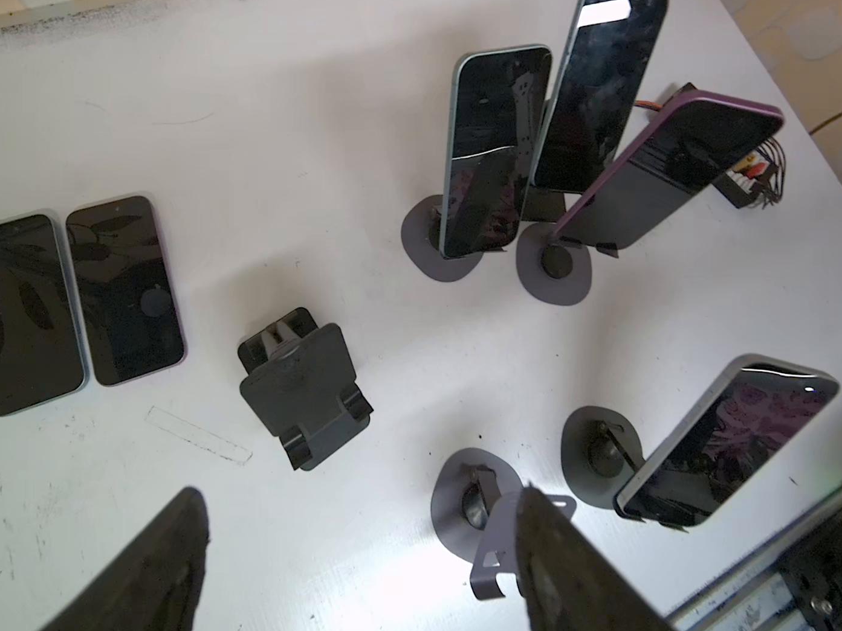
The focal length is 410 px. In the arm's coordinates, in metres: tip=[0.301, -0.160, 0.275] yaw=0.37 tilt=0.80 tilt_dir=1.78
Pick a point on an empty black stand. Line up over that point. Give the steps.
Empty black stand: pixel (303, 386)
Going straight down, the gripper lands at: (314, 450)
Offset right in the picture ≈ -0.011 m
Offset up in the picture ≈ 0.039 m
Picture right, in the arm's axes = (cos(yaw), sin(yaw)) = (cos(0.37), sin(0.37)) = (0.932, 0.362)
Picture up, in the arm's axes = (-sin(yaw), cos(yaw)) = (-0.362, 0.932)
Move = offset right × picture right + offset up × picture up = -0.011 × (0.932, 0.362) + 0.039 × (-0.362, 0.932) = (-0.024, 0.032) m
New position = tip + move = (0.301, -0.160) + (-0.024, 0.032) = (0.277, -0.128) m
Length of the move = √((-0.024)² + 0.032²) = 0.040 m
Lined up to begin with (within 0.02 m)? 0.040 ≥ 0.02, so no
